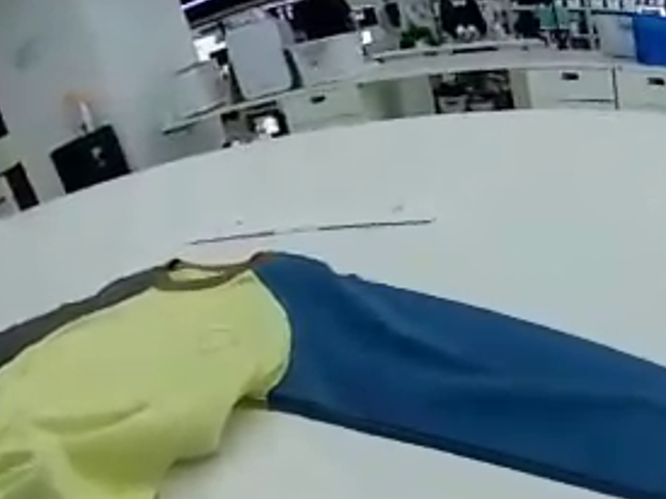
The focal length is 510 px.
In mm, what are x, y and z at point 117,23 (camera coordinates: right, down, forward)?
(-1211, -1463, 2716)

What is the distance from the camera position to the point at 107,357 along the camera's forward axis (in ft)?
1.213

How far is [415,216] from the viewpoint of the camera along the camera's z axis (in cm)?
51.3

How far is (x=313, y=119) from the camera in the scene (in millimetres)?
2448

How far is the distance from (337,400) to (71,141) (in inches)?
110.54

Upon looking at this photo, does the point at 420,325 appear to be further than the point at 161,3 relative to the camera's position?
No

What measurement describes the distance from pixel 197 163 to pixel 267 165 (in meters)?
0.312

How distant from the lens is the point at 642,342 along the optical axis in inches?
10.48

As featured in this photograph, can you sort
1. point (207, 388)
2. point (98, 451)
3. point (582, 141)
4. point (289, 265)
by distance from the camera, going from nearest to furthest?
1. point (98, 451)
2. point (207, 388)
3. point (289, 265)
4. point (582, 141)

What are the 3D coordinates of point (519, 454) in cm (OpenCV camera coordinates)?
(9.0, 9.0, 21.4)

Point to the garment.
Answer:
(119, 413)

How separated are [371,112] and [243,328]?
2.279 metres

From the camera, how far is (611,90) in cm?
195.6

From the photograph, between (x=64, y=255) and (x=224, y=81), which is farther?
(x=224, y=81)

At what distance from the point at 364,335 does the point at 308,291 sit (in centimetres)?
8.1

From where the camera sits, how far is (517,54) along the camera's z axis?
2.573m

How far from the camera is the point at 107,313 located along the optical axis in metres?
0.464

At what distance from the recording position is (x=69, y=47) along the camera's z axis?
255.8cm
